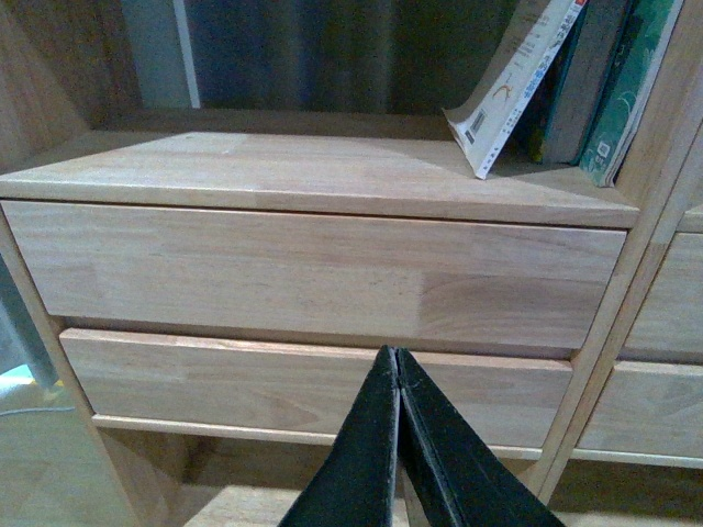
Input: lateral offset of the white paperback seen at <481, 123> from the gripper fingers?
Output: 122 millimetres right
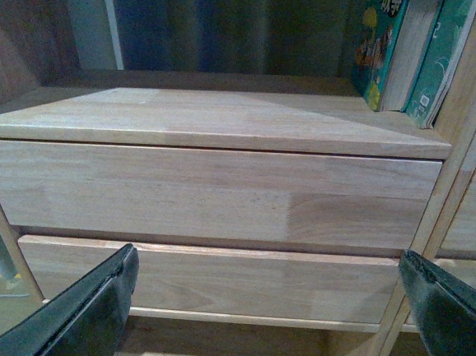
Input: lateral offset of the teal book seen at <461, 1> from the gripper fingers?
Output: 223 millimetres right
